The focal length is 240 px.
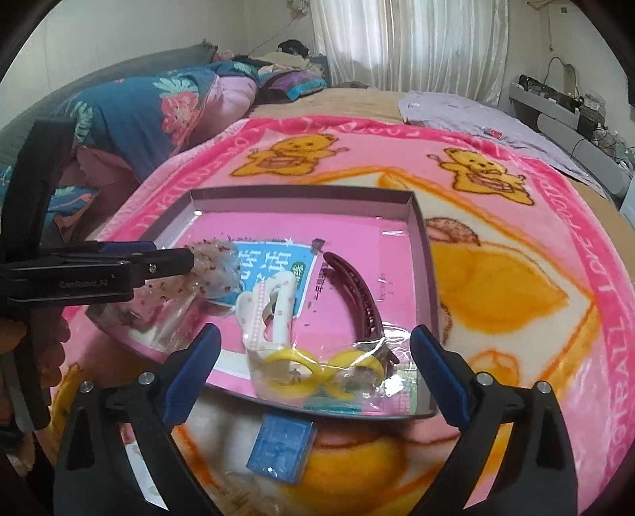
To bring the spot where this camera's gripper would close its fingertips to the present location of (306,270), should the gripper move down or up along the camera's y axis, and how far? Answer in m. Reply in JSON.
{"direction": "up", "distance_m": 0.028}

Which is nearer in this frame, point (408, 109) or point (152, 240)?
point (152, 240)

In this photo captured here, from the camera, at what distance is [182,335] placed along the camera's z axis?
0.169 meters

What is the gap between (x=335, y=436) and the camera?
0.125 m

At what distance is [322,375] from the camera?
127mm

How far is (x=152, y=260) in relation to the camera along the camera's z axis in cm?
12.8

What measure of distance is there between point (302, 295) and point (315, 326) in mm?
31

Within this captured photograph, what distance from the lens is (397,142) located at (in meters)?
0.452

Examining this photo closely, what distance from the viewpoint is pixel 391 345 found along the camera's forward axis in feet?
0.539

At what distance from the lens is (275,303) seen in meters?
0.170

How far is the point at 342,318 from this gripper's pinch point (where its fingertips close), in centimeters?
6.0

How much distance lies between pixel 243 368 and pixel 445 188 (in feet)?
1.135

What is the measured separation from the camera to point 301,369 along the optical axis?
5.09 inches

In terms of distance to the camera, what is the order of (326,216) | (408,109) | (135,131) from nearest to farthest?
(326,216), (135,131), (408,109)

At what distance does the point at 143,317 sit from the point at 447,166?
0.486 metres

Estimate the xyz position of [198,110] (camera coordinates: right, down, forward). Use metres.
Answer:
(-0.284, -0.367, 0.460)

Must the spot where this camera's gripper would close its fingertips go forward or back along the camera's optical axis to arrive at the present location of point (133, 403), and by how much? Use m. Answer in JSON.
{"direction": "back", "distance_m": 0.079}

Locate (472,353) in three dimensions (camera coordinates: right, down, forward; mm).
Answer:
(122, 72, 150)

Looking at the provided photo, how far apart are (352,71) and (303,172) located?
2.442m

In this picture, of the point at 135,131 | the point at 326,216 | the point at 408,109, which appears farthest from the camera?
the point at 408,109

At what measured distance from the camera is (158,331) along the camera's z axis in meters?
0.174

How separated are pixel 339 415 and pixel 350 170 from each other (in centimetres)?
34.8

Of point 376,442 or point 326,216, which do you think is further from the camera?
point 326,216

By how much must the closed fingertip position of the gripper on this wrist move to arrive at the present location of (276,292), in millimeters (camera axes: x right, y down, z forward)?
(-30, -13, 47)

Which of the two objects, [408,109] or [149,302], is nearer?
[149,302]

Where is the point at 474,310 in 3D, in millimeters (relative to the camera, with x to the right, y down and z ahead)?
(138, 43, 176)

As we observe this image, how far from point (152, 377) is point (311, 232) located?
0.726 feet
